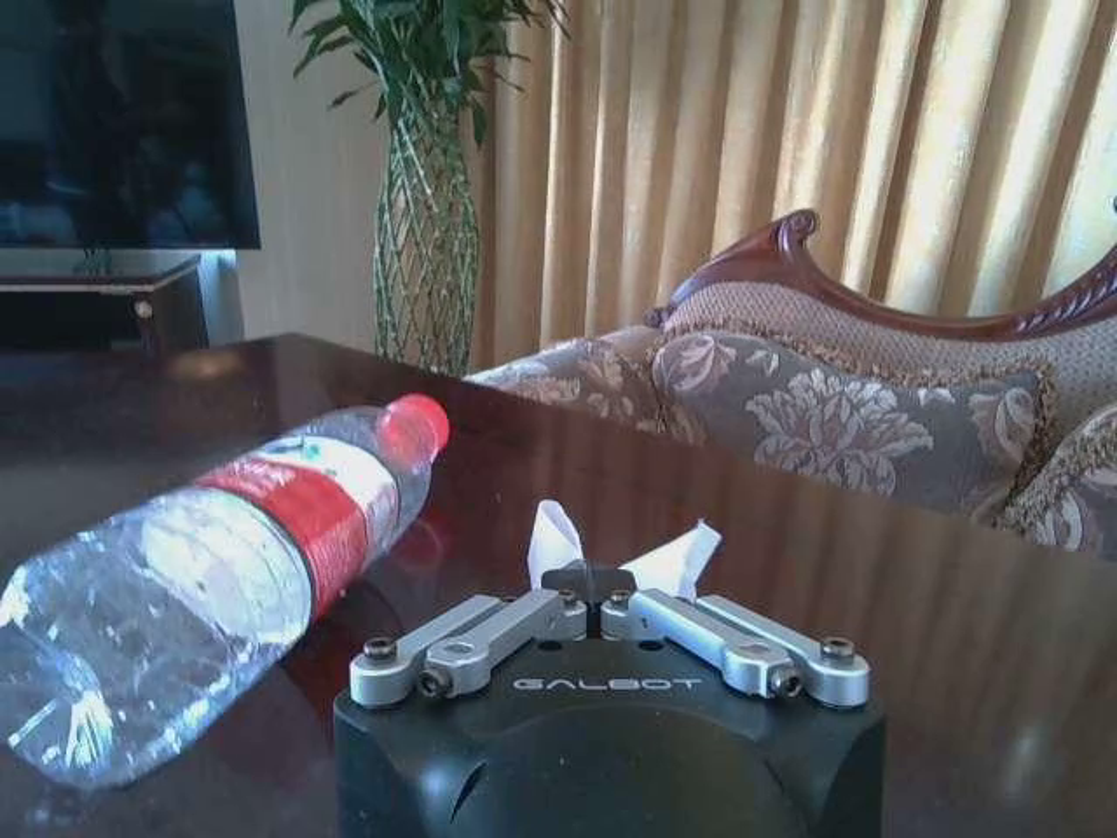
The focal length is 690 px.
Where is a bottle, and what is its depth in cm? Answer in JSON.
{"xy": [137, 627], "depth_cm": 16.3}
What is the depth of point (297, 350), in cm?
59.7
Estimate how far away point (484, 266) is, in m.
2.648
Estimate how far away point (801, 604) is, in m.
0.263
